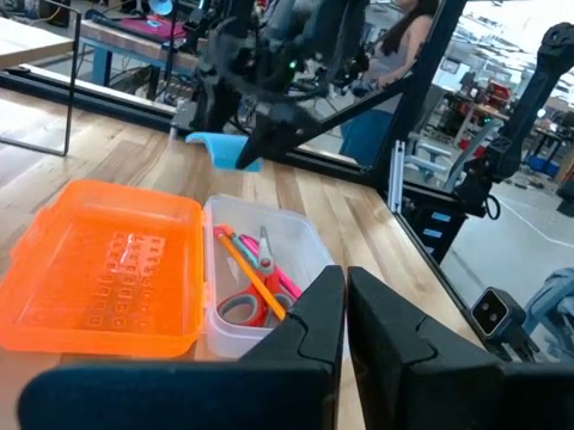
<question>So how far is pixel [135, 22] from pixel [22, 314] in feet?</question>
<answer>about 6.9 feet</answer>
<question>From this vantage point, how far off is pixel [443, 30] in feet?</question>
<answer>about 2.3 feet</answer>
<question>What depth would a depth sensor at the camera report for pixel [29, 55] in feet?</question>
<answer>about 1.3 feet</answer>
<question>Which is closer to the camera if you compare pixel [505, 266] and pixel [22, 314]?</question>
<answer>pixel [22, 314]</answer>
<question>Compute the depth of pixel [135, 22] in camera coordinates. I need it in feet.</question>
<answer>about 6.7 feet</answer>
